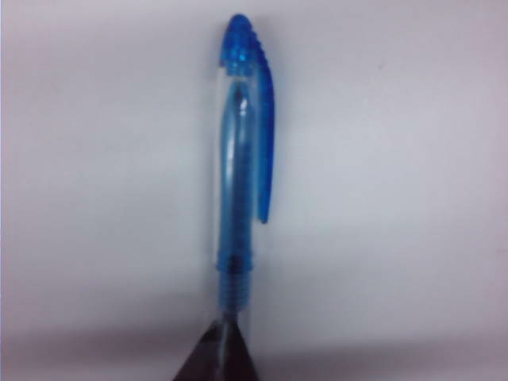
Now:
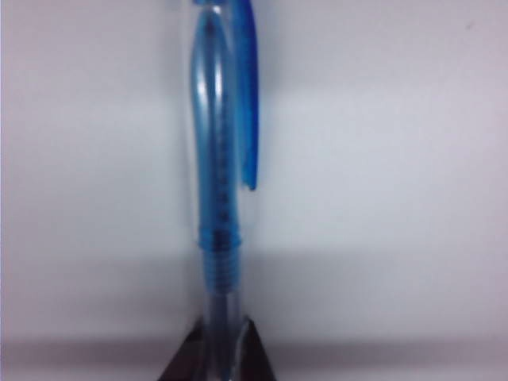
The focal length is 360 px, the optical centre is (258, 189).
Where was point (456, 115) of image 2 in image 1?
[395, 141]
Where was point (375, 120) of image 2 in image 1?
[328, 153]
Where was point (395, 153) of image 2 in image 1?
[350, 178]
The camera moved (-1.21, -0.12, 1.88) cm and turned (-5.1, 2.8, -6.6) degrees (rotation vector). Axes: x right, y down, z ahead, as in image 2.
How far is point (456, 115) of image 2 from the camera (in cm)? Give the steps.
Match in image 1: (395, 141)
Lens distortion: small
With the camera's turn undone = (395, 141) rotated by (5.1, -2.8, 6.6) degrees = (383, 124)
Shift in x = 383 - 456 = -73 px
Pixels from centre = 383 - 258 = 125 px
Depth = (focal length * move right - pixels from centre * move ahead) / shift = (360 * (-1.21) - 125 * 1.88) / (-73) = (-435.6 - 235) / (-73) = -670.6 / (-73) = 9.2 cm
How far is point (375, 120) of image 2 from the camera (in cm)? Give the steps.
Match in image 1: (328, 153)
Lens distortion: small
With the camera's turn undone = (328, 153) rotated by (5.1, -2.8, 6.6) degrees = (316, 128)
Shift in x = 316 - 375 = -59 px
Pixels from centre = 316 - 258 = 58 px
Depth = (focal length * move right - pixels from centre * move ahead) / shift = (360 * (-1.21) - 58 * 1.88) / (-59) = (-435.6 - 109.04) / (-59) = -544.64 / (-59) = 9.2 cm
